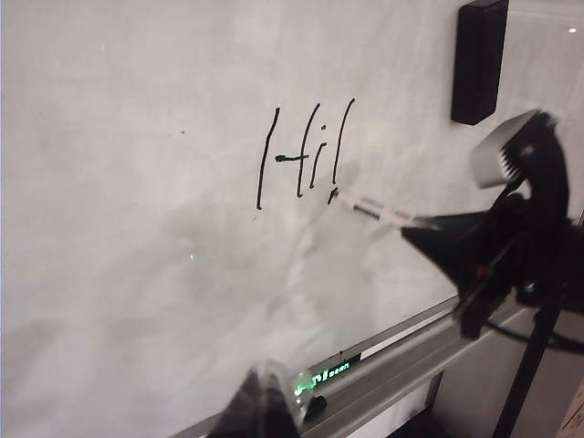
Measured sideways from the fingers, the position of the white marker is 7.8 centimeters right.
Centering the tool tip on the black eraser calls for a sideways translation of 18.6 centimeters right.
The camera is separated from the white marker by 37.1 centimeters.
